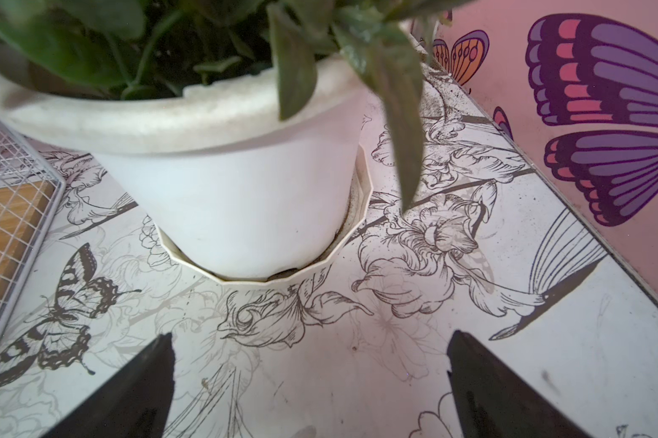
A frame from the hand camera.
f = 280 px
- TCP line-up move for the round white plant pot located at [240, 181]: Left 2.5 centimetres and up 4.6 centimetres.
